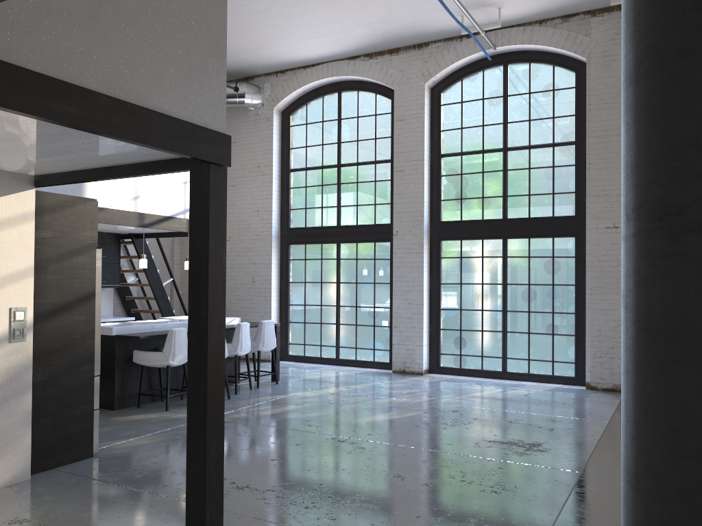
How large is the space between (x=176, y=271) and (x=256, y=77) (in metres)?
4.16

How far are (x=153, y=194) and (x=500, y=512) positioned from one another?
621cm

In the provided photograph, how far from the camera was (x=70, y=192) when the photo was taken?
7.12 meters

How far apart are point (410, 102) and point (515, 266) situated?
3.18 metres

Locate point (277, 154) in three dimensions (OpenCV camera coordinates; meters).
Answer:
(-1.38, -2.23, 11.48)

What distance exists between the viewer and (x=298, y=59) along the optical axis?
10746mm

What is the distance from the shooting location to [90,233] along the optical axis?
5115mm

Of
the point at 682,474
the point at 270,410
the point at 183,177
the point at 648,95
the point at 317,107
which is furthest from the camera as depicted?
the point at 317,107

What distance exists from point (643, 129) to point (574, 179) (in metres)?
8.03

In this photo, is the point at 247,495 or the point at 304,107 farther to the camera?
the point at 304,107

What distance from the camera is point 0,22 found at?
250 centimetres

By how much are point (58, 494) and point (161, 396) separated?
276cm

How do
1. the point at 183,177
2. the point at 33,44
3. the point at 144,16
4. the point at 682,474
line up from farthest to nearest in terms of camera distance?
the point at 183,177 → the point at 144,16 → the point at 33,44 → the point at 682,474

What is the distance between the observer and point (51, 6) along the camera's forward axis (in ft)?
8.87

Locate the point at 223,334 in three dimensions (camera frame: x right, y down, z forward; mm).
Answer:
(-777, 378, 3693)

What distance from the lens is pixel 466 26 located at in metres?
9.28

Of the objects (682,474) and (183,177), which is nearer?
(682,474)

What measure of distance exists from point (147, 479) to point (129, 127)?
9.13ft

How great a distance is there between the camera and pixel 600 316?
8.57 metres

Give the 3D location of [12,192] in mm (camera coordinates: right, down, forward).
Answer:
(-2472, -587, 4442)

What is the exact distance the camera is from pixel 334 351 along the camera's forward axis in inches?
433

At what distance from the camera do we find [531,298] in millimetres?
9338

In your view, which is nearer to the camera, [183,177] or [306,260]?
[183,177]
